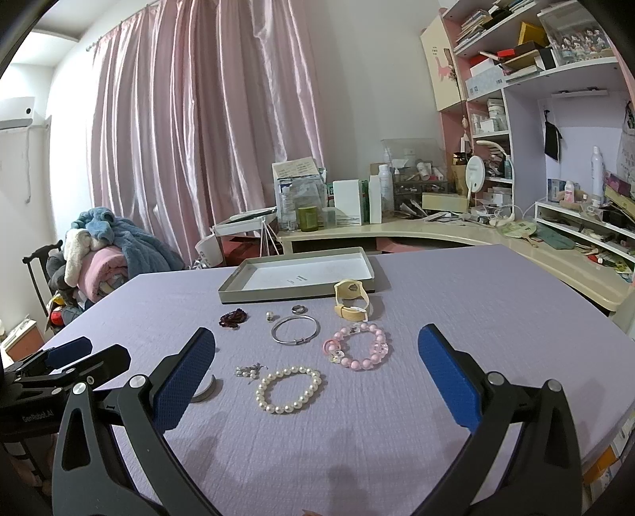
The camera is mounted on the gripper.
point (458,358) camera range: 0.075m
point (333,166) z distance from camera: 1.223m
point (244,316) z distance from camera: 0.394m
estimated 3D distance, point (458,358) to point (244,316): 0.370m
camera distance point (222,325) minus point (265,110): -0.752m
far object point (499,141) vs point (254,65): Point (254,65)
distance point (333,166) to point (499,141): 0.842m
